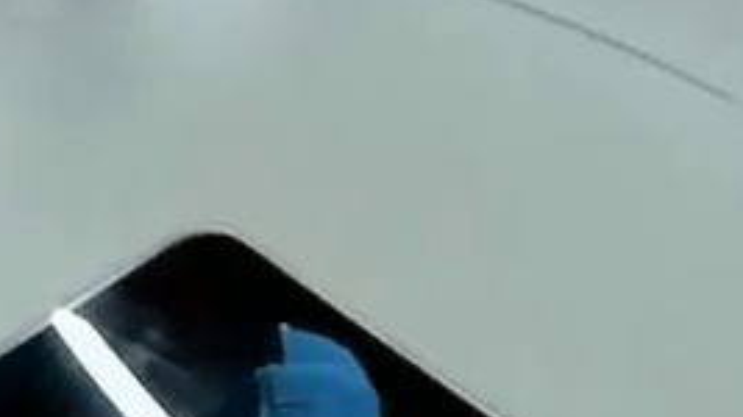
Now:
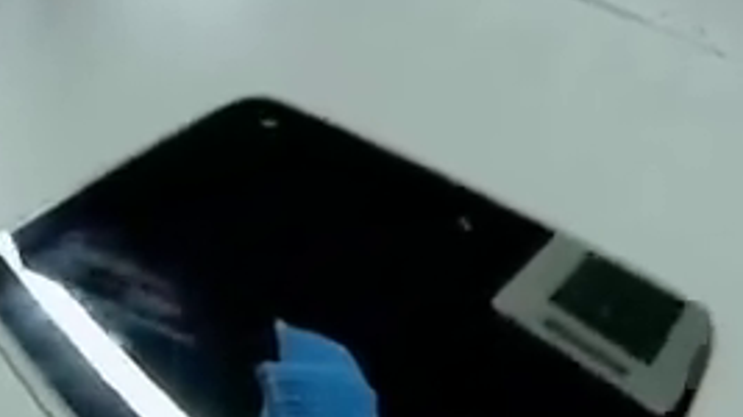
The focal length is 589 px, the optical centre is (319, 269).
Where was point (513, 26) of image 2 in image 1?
[558, 99]
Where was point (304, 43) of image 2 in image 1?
[292, 121]
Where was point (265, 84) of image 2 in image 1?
[233, 192]
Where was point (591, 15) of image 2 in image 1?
[648, 80]
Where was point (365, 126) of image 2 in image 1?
[360, 276]
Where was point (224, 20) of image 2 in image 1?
[197, 79]
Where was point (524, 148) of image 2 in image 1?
[573, 318]
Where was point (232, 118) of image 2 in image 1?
[179, 258]
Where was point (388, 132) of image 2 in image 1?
[390, 287]
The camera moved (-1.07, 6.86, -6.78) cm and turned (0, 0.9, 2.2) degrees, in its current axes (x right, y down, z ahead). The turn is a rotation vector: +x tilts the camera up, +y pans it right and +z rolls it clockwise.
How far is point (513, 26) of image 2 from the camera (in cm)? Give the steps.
Match in image 1: (558, 99)
Lens distortion: too large to triangulate
Estimated depth ≈ 36.2 cm
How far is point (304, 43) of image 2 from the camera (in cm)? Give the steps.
Match in image 1: (292, 121)
Lens distortion: too large to triangulate
Estimated depth ≈ 33.9 cm
